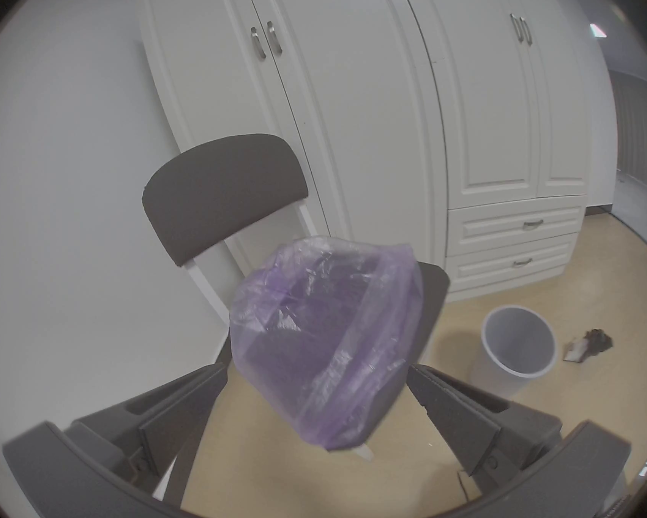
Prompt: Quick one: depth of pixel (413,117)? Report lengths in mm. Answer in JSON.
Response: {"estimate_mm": 442}

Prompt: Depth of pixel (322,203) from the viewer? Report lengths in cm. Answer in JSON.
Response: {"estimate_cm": 60.1}

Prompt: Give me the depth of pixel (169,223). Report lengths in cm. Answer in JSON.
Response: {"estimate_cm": 30.6}

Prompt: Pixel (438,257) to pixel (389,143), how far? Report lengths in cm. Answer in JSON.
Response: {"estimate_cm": 43.2}

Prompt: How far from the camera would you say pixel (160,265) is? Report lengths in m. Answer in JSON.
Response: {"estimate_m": 0.598}

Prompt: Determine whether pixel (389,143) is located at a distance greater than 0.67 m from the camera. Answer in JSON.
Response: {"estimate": false}

